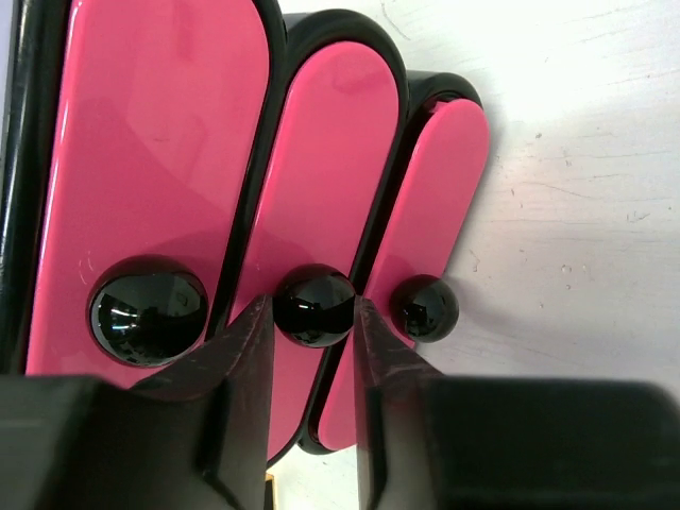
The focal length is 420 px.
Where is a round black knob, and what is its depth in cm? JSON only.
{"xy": [315, 296], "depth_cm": 14.7}
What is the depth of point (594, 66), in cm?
17.2
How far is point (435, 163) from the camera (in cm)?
17.5
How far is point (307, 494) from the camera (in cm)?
29.3
